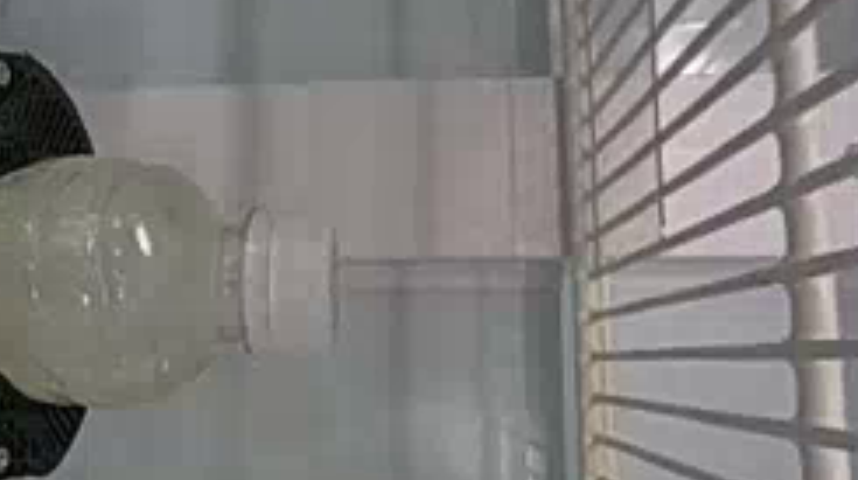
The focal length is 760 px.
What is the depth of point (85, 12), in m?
0.38
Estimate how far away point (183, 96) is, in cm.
35.4
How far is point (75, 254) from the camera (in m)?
0.14
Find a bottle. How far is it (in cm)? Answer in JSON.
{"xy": [68, 275], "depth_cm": 14.1}
